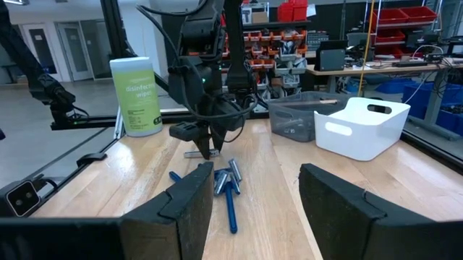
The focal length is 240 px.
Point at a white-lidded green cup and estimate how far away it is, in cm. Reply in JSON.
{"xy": [131, 68], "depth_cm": 58.7}
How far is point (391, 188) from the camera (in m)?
0.379
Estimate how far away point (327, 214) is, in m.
0.078
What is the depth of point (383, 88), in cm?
336.7
